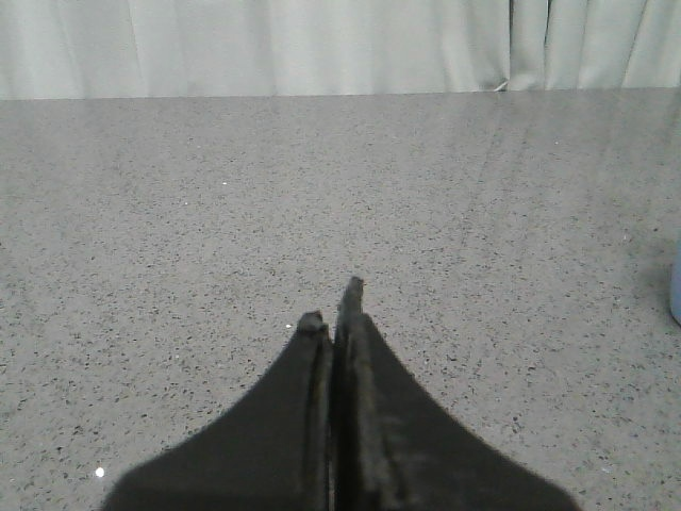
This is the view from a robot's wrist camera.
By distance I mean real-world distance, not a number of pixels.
Can you measure the point at 595,348 to the point at 350,442? Use a full sentence.
Answer: A straight line from the point at 595,348 to the point at 350,442 would be 0.300 m long.
What's the camera depth reading for the point at 162,450? Use a full sentence.
Answer: The point at 162,450 has a depth from the camera of 0.273 m.
what is distance of the point at 159,229 to the camera
Use a full sentence.
Answer: The camera is separated from the point at 159,229 by 0.455 m.
Is it more than 0.15 m from the camera to the point at 350,442?
Answer: No.
Work out how far the point at 159,229 is from the point at 518,166. Use a full sentence.
Answer: The distance of the point at 159,229 from the point at 518,166 is about 0.369 m.
I'm trying to figure out how much farther back the point at 438,348 is than the point at 426,456. Any idea? Use a full sentence.
Answer: The point at 438,348 is farther from the camera than the point at 426,456 by 0.267 m.
Compared with the point at 595,348, is the point at 518,166 closer to the camera?
Answer: No.
